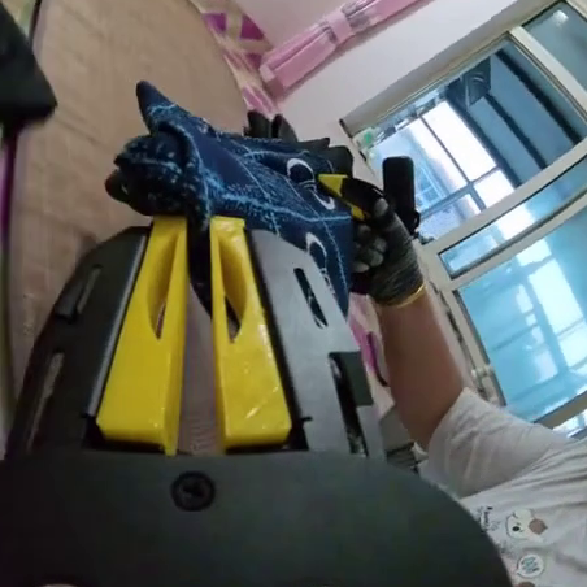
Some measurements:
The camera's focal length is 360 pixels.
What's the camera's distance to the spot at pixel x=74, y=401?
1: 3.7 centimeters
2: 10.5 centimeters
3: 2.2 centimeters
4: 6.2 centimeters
4
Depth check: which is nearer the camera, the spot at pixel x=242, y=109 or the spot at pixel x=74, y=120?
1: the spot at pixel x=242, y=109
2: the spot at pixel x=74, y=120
2
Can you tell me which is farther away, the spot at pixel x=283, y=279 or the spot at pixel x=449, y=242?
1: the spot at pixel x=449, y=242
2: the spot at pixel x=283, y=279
1
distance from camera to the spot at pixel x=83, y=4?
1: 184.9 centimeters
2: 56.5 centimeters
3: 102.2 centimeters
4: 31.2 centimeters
2
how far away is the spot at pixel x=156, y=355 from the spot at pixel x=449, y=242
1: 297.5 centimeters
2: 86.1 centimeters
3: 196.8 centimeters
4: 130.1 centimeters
3
